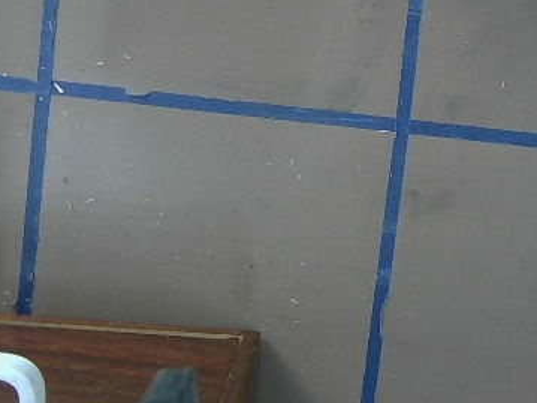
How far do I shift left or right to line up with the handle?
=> Left by 18.5 cm.
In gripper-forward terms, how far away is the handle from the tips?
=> 18.2 cm.
